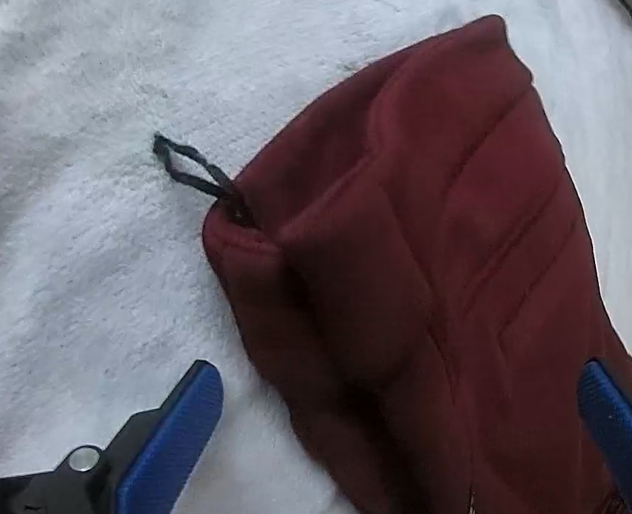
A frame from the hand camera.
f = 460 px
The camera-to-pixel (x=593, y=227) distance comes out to 27 cm.
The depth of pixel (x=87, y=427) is 9 cm.
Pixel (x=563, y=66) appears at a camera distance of 28 cm.
